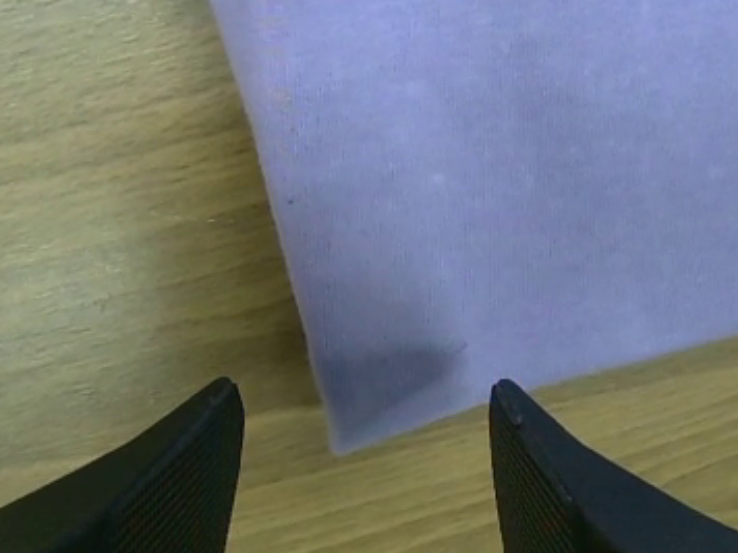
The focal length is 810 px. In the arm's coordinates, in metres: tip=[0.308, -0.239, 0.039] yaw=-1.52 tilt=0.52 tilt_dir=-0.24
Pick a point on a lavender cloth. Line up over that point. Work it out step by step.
Lavender cloth: pixel (631, 73)
Where the gripper would land: (348, 351)
Gap right in the image ≈ 0.054 m
Gap up in the image ≈ 0.055 m
Image right, in the arm's axes = (cos(yaw), sin(yaw)) = (cos(-1.52), sin(-1.52)) = (0.051, -0.999)
Image up, in the arm's axes = (-sin(yaw), cos(yaw)) = (0.999, 0.051)
Move = gap right · image right + gap up · image up = 0.054 · (0.051, -0.999) + 0.055 · (0.999, 0.051) = (0.058, -0.051) m
New position = tip + move = (0.308, -0.239) + (0.058, -0.051) = (0.366, -0.290) m
Distance to move = √(0.058² + (-0.051)²) = 0.077 m
Lined up before moving (within 0.02 m)? 0.077 ≥ 0.02, so no
